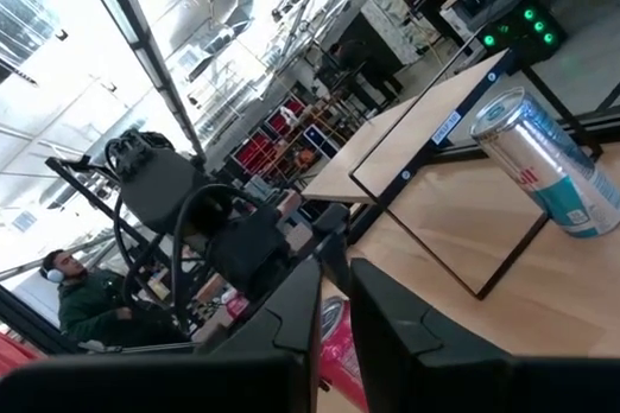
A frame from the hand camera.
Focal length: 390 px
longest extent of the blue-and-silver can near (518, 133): 142 millimetres
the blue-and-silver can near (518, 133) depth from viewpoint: 294 millimetres
